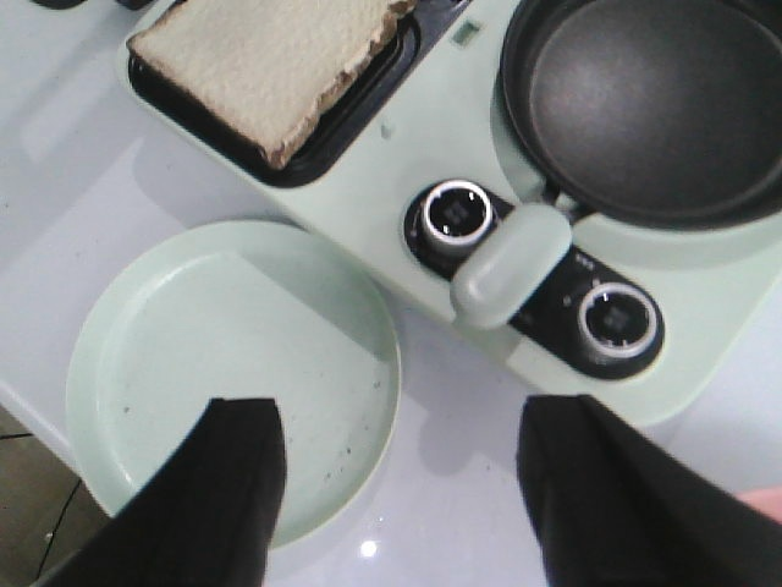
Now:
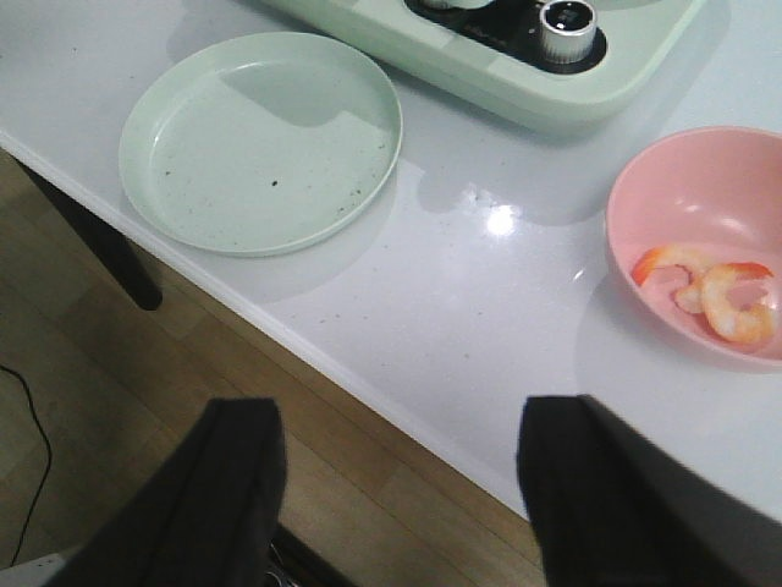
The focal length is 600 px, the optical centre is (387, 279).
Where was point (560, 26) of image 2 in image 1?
[606, 339]
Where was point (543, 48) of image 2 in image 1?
[581, 349]
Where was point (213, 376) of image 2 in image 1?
hidden
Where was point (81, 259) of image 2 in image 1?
hidden
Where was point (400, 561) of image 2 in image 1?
hidden
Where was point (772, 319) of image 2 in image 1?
out of view
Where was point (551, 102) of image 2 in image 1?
hidden
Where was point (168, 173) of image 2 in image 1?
[127, 409]
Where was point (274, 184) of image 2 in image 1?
hidden
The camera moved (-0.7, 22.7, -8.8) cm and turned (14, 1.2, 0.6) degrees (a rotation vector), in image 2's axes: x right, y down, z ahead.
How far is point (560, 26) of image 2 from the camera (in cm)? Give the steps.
Match in image 1: (606, 339)
Lens distortion: small
Without the rotation = (606, 339) rotated by (-14, -1.2, -0.6) degrees = (605, 490)
Parallax in y = 490 - 26 = 464 px
Pixels from centre = 490 - 279 = 211 px
Depth = (focal length * move down - pixels from centre * move ahead) / parallax = (600 * 22.7 - 211 * (-8.8)) / 464 = (13620 - (-1856.8)) / 464 = 15476.8 / 464 = 33.4 cm
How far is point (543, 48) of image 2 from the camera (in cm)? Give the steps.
Match in image 1: (581, 349)
Lens distortion: small
Without the rotation = (581, 349) rotated by (-14, -1.2, -0.6) degrees = (580, 502)
Parallax in y = 502 - 48 = 454 px
Pixels from centre = 502 - 279 = 223 px
Depth = (focal length * move down - pixels from centre * move ahead) / parallax = (600 * 22.7 - 223 * (-8.8)) / 454 = (13620 - (-1962.4)) / 454 = 15582.4 / 454 = 34.3 cm
